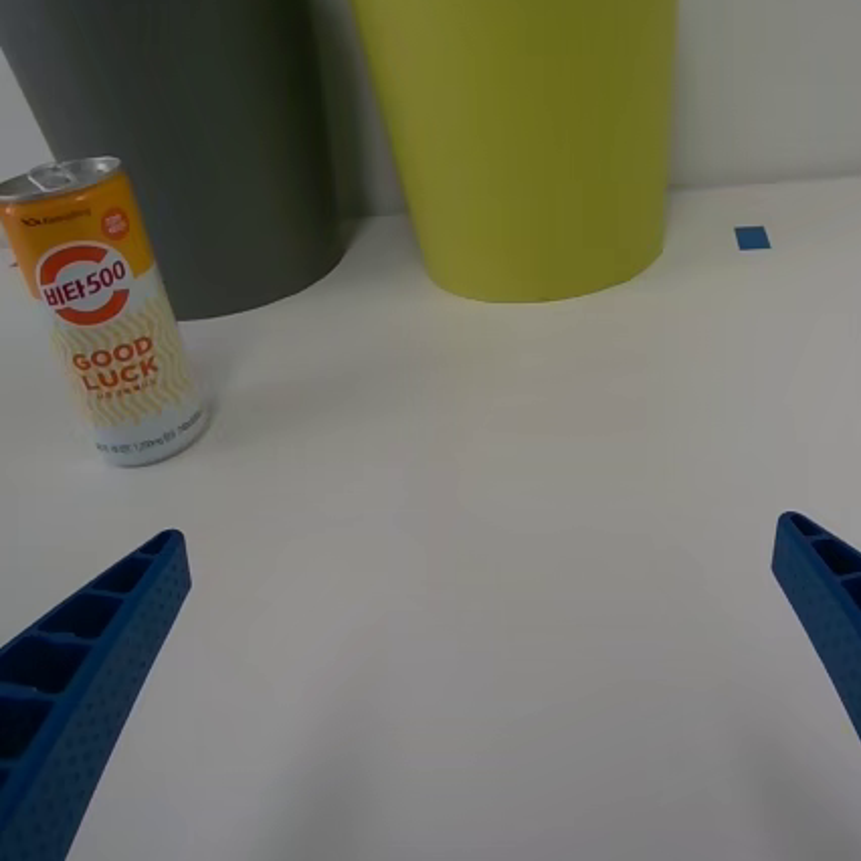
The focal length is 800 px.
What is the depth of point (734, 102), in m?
0.572
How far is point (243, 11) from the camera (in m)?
0.440
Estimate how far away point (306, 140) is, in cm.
50.5
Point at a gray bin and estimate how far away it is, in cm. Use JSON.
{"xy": [190, 112], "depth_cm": 44.4}
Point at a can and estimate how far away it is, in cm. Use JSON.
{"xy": [102, 314], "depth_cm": 33.2}
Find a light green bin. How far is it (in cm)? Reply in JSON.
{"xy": [526, 71], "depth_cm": 39.6}
